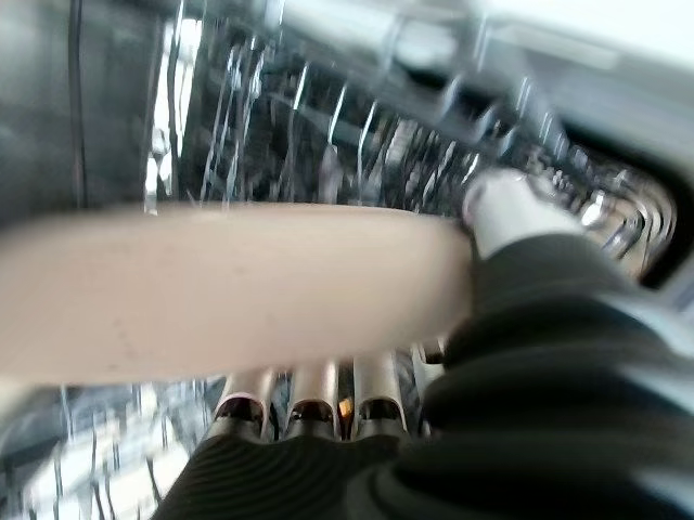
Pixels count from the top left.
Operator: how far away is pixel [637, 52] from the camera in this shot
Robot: approx. 14.1 cm
